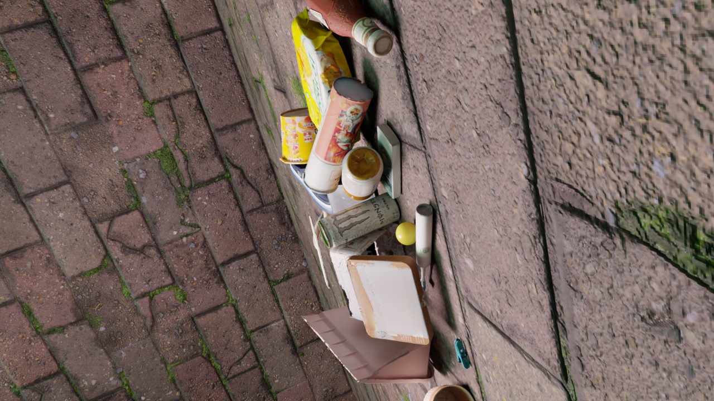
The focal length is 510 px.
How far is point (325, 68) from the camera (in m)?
0.927
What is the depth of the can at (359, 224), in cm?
95.1
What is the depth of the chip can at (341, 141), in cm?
89.9
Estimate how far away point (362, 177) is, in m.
0.878
